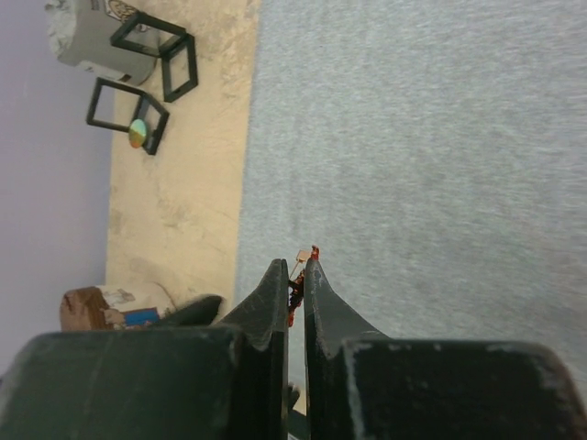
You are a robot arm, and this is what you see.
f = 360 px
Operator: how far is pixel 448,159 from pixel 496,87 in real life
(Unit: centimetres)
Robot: 5.6 cm
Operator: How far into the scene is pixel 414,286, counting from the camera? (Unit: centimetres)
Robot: 28.0 cm
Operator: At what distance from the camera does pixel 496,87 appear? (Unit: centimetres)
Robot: 24.4 cm
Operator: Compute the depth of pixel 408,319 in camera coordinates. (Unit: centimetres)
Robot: 28.3 cm
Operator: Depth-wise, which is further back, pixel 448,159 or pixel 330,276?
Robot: pixel 330,276
